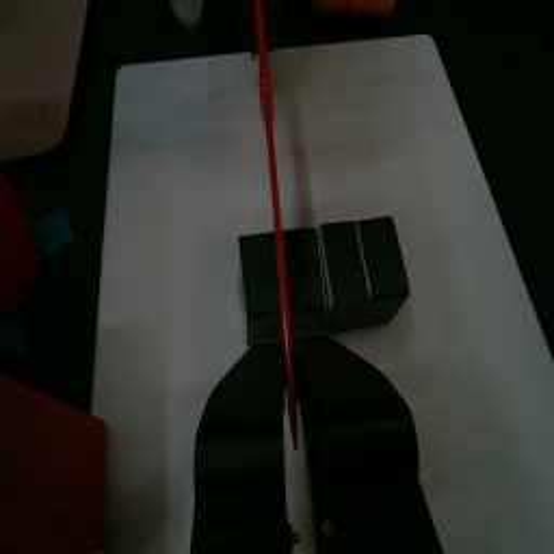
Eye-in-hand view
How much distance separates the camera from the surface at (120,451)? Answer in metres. Depth: 0.167 metres.
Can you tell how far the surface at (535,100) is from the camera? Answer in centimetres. It's roughly 24.7 centimetres from the lens.
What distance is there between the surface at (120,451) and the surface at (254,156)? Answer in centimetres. Around 15.6 centimetres, point to point.
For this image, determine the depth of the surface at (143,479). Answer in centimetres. Approximately 16.2 centimetres.
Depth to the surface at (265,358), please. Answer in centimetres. Somewhere near 10.1 centimetres.
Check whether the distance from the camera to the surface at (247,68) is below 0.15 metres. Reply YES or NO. NO
